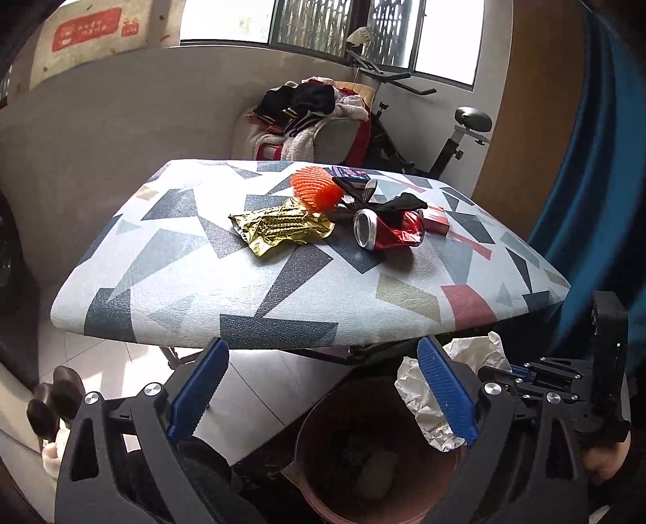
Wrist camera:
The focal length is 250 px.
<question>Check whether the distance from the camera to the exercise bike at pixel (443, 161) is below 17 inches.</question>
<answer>no</answer>
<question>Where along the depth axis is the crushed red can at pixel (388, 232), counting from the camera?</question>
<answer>about 12 inches</answer>
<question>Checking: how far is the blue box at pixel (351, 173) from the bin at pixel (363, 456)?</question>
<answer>about 24 inches</answer>
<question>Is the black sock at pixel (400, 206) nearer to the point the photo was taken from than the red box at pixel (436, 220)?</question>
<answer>yes</answer>
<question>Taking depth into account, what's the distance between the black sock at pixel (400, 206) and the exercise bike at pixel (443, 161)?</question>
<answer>about 39 inches</answer>
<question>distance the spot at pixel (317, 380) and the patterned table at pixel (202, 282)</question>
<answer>about 22 inches</answer>
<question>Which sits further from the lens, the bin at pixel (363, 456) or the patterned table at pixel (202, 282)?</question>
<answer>the bin</answer>
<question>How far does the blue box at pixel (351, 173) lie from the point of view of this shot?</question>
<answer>about 21 inches</answer>
